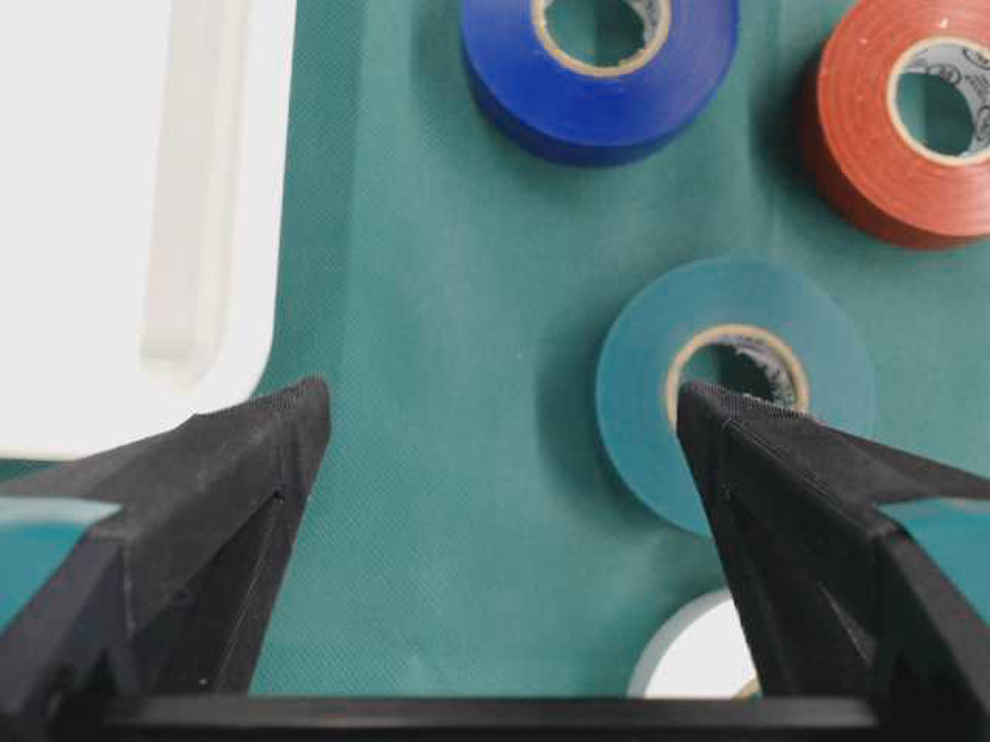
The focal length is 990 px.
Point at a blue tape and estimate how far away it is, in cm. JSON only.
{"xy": [528, 95], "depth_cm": 25.9}
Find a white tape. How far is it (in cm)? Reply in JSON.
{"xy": [690, 663], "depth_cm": 24.2}
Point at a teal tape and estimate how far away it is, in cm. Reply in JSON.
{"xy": [644, 385], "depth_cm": 25.1}
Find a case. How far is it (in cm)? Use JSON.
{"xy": [124, 187], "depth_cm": 26.5}
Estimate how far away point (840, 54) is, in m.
0.265
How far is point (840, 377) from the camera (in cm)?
25.3
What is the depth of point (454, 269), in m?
0.270
